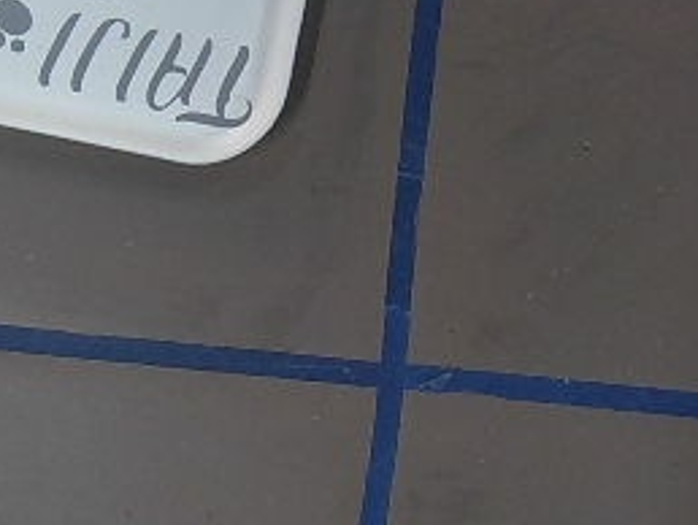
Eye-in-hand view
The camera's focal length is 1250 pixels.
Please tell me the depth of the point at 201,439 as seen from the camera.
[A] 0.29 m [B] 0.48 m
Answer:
[B] 0.48 m
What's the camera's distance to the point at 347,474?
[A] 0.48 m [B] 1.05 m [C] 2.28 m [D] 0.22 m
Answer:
[A] 0.48 m
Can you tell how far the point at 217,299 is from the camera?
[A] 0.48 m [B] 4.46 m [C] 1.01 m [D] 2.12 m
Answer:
[A] 0.48 m
